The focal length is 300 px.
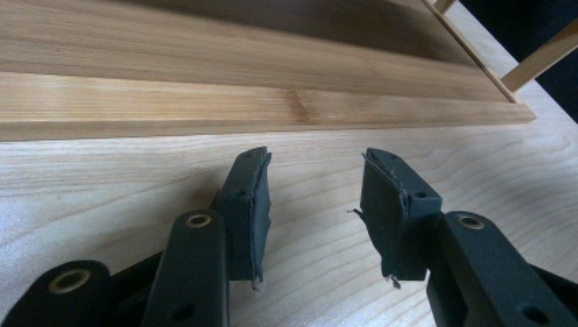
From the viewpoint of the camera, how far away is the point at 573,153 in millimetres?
330

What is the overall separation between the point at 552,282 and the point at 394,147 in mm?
126

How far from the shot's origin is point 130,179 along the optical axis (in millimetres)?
100

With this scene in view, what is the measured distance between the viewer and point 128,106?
104 millimetres

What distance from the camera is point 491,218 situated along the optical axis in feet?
0.601

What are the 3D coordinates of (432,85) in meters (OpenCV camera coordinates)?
(0.124, -0.066, 0.250)

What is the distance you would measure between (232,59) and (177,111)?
0.180 feet

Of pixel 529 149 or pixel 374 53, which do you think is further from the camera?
pixel 529 149

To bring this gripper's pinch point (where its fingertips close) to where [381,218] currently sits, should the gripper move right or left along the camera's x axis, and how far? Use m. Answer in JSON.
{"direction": "right", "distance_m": 0.017}

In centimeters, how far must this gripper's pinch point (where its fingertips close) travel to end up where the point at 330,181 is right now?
3.0

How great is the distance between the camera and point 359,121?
16.4 cm

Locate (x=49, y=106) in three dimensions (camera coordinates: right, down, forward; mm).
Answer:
(-75, -18, 92)

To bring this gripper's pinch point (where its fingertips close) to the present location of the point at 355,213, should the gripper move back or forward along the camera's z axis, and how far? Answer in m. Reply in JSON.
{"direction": "forward", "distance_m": 0.024}

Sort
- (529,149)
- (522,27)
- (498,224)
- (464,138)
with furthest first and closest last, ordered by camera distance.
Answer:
(522,27) → (529,149) → (464,138) → (498,224)

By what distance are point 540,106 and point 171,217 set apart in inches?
18.35

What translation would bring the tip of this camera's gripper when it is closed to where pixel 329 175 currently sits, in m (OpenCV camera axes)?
(0.009, -0.001, 0.030)

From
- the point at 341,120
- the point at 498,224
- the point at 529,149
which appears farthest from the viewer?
the point at 529,149

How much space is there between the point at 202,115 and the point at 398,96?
0.497 feet

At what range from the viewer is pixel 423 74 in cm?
25.3

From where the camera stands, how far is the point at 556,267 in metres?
0.186

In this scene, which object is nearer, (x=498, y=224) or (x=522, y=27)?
(x=498, y=224)

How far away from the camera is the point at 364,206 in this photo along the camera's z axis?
4.01 inches

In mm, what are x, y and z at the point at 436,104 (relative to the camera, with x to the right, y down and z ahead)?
(109, -43, 215)

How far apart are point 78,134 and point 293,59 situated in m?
0.122

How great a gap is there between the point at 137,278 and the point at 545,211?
278 millimetres

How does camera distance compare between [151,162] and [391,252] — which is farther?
[151,162]

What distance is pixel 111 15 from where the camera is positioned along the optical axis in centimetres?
13.2
